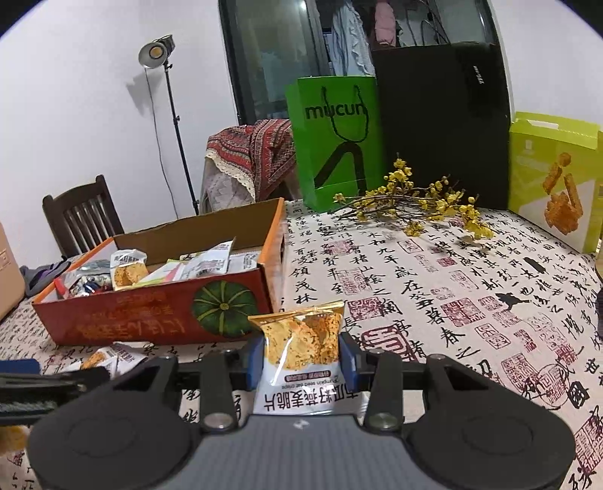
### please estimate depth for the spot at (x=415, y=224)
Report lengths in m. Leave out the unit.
0.402

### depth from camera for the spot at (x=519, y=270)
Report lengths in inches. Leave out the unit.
10.2

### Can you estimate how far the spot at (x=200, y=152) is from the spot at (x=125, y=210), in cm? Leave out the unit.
64.4

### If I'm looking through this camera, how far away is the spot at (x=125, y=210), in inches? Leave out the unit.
49.4

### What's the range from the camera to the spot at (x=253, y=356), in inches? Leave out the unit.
4.2

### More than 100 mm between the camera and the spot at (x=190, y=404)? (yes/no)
Yes

